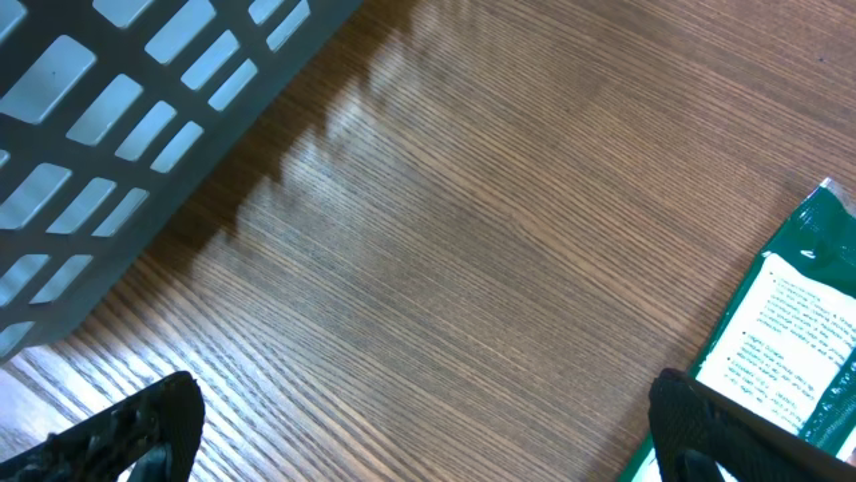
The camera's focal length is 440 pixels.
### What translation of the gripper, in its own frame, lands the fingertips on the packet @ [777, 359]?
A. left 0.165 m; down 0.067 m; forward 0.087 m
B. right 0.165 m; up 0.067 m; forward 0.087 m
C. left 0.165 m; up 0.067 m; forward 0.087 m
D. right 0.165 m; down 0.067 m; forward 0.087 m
D

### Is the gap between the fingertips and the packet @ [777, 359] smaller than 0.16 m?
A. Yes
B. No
B

